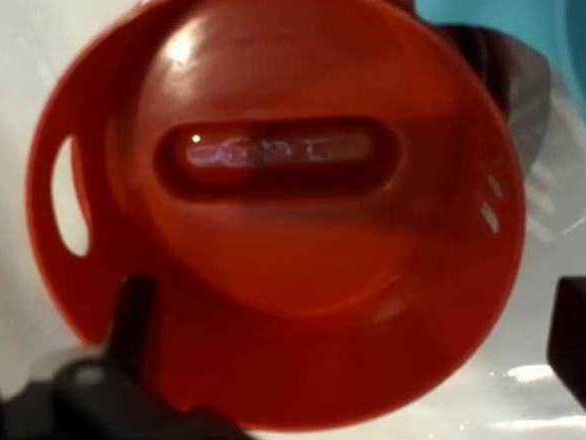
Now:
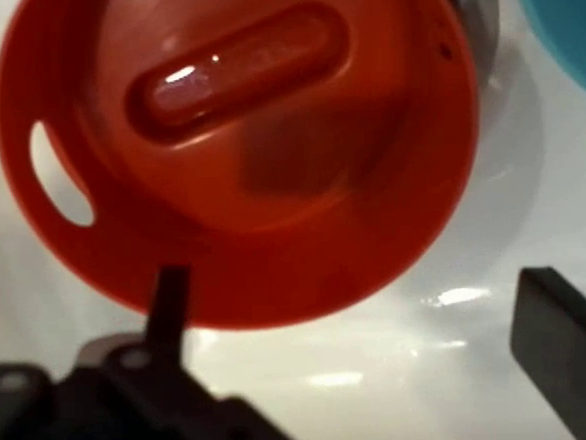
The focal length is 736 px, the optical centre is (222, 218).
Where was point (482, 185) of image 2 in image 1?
[534, 258]
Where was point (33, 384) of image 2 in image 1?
on the gripper
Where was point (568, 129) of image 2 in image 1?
out of view
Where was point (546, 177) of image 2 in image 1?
out of view
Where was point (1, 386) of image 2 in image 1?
on the gripper
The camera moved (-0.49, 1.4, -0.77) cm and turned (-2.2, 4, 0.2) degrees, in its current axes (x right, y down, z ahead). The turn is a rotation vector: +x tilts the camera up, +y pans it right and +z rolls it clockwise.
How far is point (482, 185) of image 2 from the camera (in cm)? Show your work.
Same point in image 1: (534, 258)
Lens distortion: small
Corrected for the turn = (534, 258) rotated by (2.2, -4, -0.2) degrees = (475, 228)
Shift in y = 228 - 185 = 43 px
Pixels from centre = 228 - 218 = 10 px
Depth = (focal length * move down - pixels from centre * move ahead) / shift = (736 * 1.4 - 10 * (-0.77)) / 43 = (1030.4 - (-7.7)) / 43 = 1038.1 / 43 = 24.1 cm
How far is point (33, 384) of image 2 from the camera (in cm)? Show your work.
Same point in image 1: it moves with the camera, so can't triangulate
Depth ~ 11.1 cm
